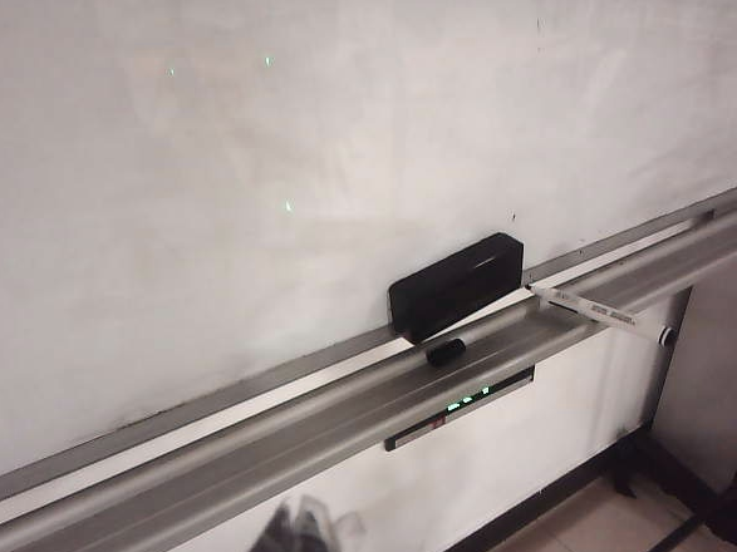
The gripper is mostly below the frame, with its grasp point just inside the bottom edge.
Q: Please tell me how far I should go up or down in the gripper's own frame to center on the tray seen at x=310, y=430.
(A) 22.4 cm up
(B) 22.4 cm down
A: B
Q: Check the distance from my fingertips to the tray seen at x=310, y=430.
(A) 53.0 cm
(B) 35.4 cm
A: B
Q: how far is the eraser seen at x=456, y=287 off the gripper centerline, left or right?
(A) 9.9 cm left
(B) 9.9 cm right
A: B
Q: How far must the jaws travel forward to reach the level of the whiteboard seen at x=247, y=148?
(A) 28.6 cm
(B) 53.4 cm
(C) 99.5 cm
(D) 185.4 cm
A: A
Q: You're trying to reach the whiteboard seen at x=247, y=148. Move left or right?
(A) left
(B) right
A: A
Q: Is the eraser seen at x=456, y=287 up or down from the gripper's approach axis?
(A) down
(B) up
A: A
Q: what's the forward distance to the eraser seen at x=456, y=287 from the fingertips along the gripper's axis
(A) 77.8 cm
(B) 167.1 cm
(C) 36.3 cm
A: C
